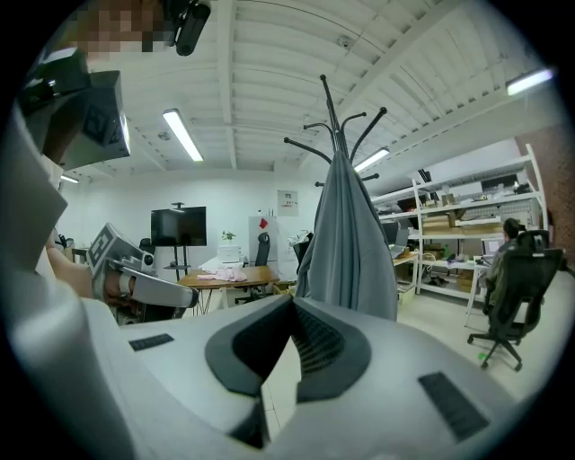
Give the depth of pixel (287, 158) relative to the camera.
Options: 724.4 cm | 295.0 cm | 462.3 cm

295.0 cm

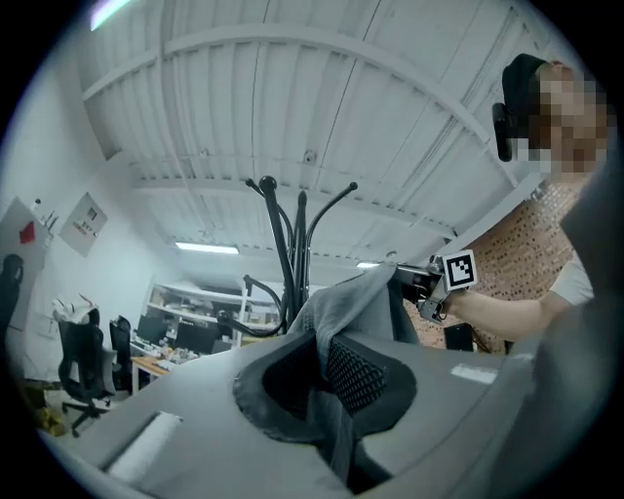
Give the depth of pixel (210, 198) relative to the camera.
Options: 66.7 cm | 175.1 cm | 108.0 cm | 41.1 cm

175.1 cm

